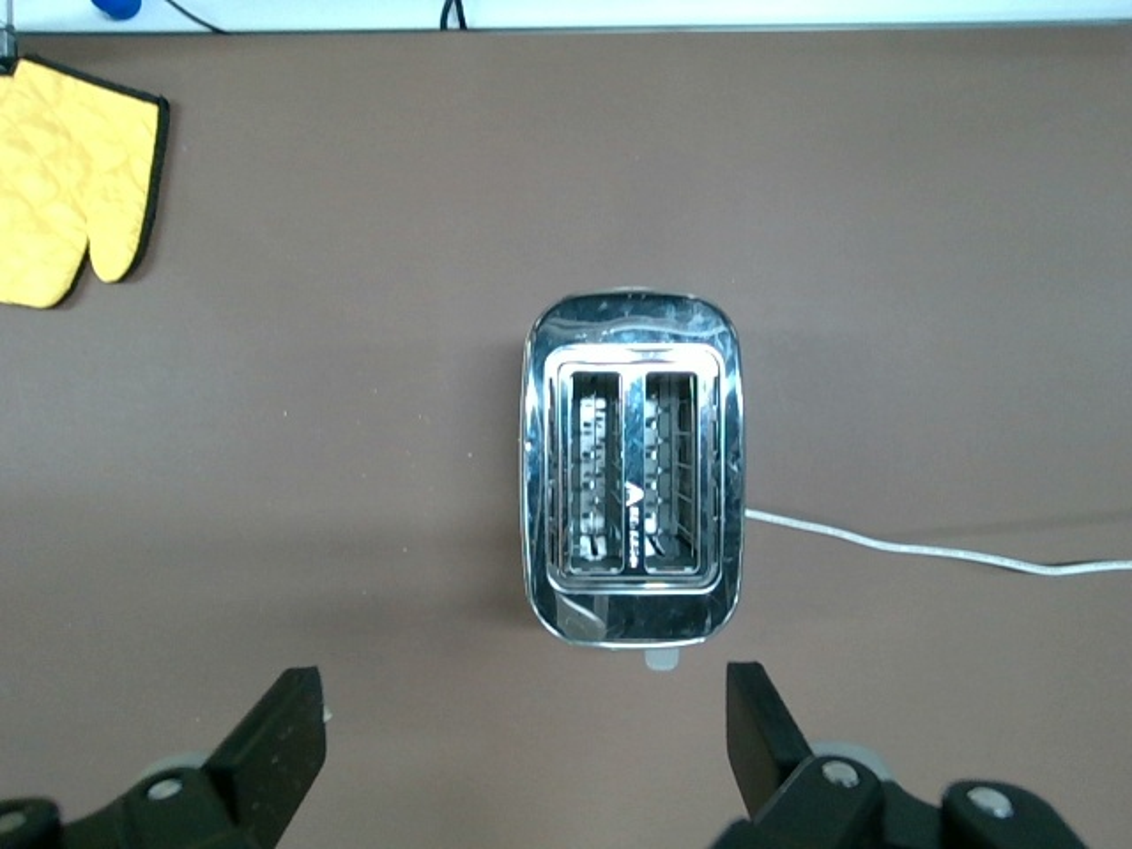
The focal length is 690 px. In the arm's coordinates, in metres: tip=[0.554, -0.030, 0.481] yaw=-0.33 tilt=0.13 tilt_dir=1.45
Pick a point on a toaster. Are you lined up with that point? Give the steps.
Toaster: pixel (634, 469)
Going straight down, the gripper lands at: (563, 520)
Error right in the picture ≈ 0.049 m
Error up in the picture ≈ 0.035 m
Picture right, in the arm's axes = (cos(yaw), sin(yaw)) = (cos(-0.33), sin(-0.33)) = (0.946, -0.324)
Picture up, in the arm's axes = (-sin(yaw), cos(yaw)) = (0.324, 0.946)
Move = error right · picture right + error up · picture up = 0.049 · (0.946, -0.324) + 0.035 · (0.324, 0.946) = (0.058, 0.017) m
Target = tip + move = (0.554, -0.030) + (0.058, 0.017) = (0.612, -0.013) m
Distance to move = √(0.058² + 0.017²) = 0.060 m
Lined up (within 0.02 m)? 0.060 ≥ 0.02, so no
